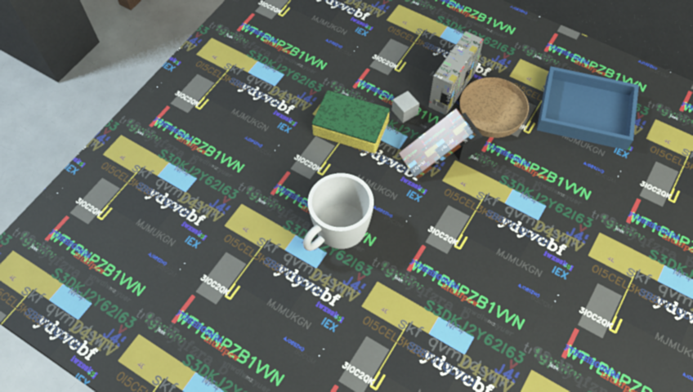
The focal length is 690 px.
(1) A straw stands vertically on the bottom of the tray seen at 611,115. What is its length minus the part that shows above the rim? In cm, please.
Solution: around 2.1 cm
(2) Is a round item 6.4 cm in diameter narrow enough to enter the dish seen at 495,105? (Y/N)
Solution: Y
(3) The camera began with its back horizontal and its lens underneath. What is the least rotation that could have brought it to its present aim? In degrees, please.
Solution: around 29°
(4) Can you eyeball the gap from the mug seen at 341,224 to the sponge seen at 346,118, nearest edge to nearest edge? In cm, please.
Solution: around 9.0 cm
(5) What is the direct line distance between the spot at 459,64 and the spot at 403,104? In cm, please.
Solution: around 10.4 cm
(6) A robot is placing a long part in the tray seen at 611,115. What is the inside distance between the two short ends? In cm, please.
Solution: around 12.6 cm
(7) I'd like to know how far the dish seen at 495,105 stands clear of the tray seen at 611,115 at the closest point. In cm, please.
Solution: around 2.0 cm
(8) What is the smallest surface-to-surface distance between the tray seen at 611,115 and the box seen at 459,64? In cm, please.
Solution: around 11.3 cm
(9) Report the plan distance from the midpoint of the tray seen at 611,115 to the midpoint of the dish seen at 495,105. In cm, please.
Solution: around 14.6 cm
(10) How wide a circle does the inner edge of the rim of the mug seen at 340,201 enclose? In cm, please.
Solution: around 7.9 cm
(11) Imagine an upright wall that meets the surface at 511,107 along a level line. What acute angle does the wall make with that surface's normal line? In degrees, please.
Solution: around 0°
